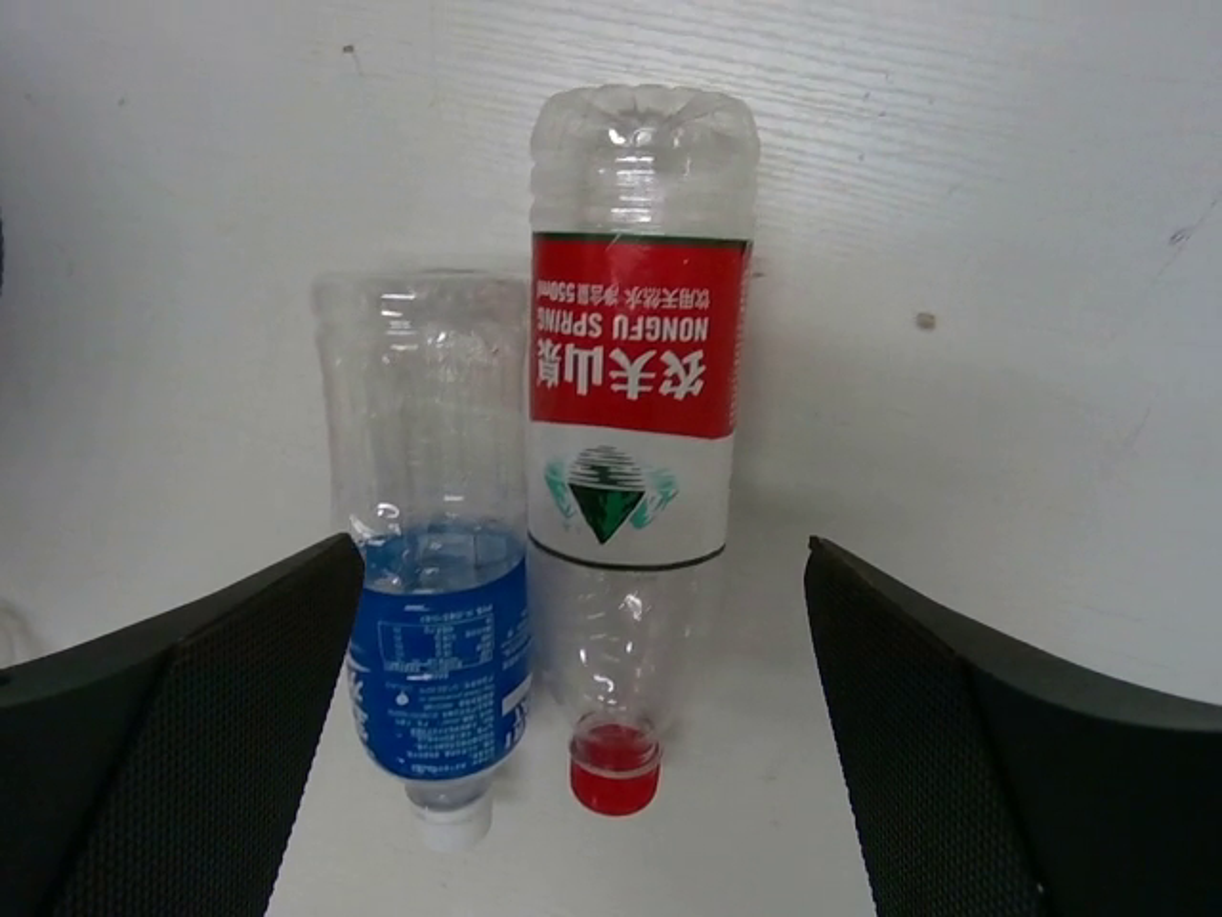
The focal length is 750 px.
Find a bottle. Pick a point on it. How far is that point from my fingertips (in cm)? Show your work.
Where the fingertips would meet: at (579, 553), depth ≈ 14.9 cm
Bottle: at (642, 180), depth ≈ 18.6 cm
Forward = object depth − fingertip depth = 18.6 − 14.9 = 3.7 cm
Right of the fingertips ≈ 1.4 cm
Down from the fingertips ≈ -8.9 cm
Straight-line distance = √(forward² + right² + down²) = √(3.7² + 1.4² + (-8.9)²) = 9.7 cm
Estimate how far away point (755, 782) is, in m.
0.29
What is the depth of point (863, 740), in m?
0.12
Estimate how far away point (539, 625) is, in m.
0.24
